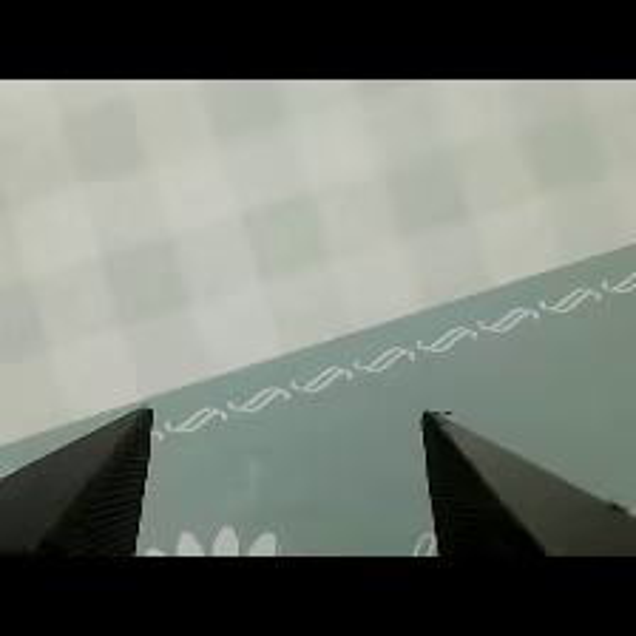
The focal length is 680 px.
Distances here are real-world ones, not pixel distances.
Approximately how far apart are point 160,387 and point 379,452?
0.122m

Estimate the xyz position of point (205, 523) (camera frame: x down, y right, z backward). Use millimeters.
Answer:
(104, -48, -362)

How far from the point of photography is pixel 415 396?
1.207 ft

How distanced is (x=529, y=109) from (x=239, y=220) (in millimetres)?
169

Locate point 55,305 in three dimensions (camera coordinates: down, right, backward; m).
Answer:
(-0.013, -0.129, -0.365)

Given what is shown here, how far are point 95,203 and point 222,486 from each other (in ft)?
0.548

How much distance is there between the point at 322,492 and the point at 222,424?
6.4cm

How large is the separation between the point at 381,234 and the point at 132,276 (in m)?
0.137

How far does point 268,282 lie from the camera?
36.8cm

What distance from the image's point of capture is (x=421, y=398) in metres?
0.368

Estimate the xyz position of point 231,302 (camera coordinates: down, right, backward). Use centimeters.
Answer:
(-1.4, -3.5, -36.7)

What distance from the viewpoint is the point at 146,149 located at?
0.368 meters

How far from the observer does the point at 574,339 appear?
370 mm

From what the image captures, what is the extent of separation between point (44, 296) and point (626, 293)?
1.031ft

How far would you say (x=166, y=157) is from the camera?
1.207 feet

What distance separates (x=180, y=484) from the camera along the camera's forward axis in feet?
1.191

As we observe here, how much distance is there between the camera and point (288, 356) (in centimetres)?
36.7

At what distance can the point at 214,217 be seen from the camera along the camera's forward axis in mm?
368
